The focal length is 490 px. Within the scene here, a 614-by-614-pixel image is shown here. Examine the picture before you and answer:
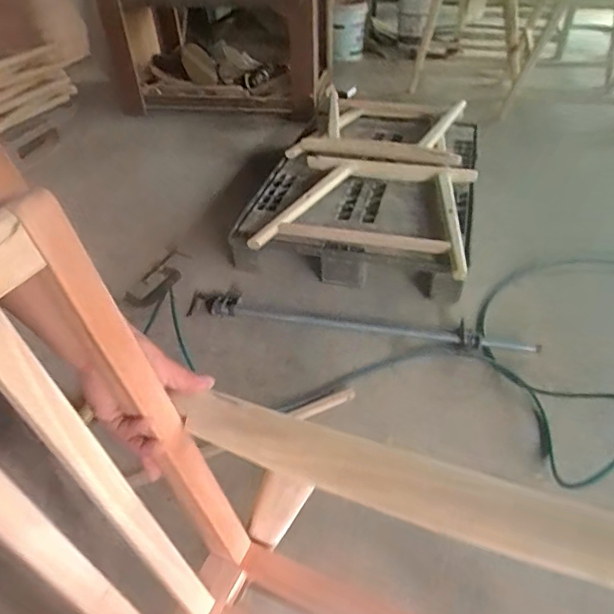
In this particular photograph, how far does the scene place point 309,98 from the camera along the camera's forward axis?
2245 millimetres

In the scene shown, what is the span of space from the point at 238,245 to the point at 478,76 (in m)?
1.390

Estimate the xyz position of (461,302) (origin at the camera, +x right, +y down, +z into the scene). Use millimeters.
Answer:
(486, -15, 1539)

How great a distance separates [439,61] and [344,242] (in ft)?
4.952

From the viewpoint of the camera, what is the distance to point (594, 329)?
52.70 inches

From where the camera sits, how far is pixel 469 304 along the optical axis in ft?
4.988

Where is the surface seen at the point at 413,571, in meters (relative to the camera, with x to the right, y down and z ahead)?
(0.209, 0.519, 0.960)

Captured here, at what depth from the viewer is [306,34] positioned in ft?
6.790

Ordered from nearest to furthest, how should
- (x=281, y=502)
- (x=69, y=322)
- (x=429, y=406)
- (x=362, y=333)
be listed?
(x=69, y=322), (x=281, y=502), (x=429, y=406), (x=362, y=333)

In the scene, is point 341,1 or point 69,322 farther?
point 341,1

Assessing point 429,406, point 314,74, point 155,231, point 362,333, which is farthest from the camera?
point 314,74

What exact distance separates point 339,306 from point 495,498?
1163mm

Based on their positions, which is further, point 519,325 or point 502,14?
point 502,14

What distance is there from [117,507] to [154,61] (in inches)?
103.85

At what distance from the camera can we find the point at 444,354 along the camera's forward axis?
1.343m

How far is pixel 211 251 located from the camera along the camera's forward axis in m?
1.707

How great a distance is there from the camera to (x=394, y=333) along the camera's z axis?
55.60 inches

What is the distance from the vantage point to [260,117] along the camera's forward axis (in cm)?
236.4

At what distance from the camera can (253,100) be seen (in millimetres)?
2394

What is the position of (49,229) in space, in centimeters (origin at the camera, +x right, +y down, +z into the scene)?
(-20.1, -6.1, 38.2)

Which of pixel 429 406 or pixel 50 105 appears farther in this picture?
pixel 50 105

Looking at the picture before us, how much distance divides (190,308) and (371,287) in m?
0.577

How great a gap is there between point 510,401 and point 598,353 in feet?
0.943
